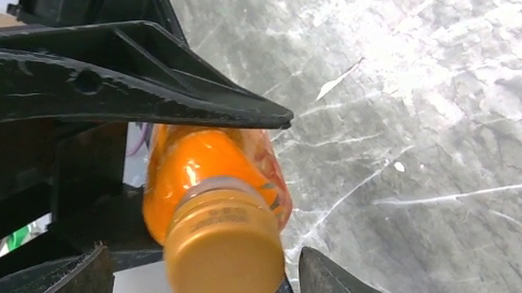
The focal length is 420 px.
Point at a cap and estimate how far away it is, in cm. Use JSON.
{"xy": [223, 253], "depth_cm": 13.2}
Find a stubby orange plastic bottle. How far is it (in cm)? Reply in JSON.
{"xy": [216, 196], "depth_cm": 13.9}
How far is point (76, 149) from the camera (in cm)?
18.3
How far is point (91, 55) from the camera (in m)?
0.160
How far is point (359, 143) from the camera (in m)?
0.318
